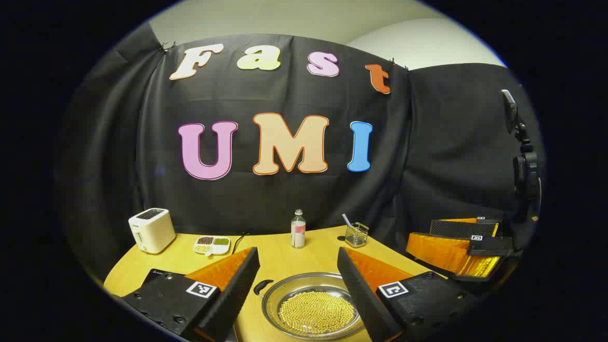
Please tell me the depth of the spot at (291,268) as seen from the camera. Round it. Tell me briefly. 48 centimeters, roughly.
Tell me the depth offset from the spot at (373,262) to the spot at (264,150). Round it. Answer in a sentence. The spot at (264,150) is farther by 60 centimeters.
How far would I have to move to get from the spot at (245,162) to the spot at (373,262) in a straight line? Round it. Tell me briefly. Somewhere around 69 centimeters.
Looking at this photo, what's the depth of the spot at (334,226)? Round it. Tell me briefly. Estimated at 85 centimeters.
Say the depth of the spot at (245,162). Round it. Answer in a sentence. The camera is 70 centimeters from the spot at (245,162).
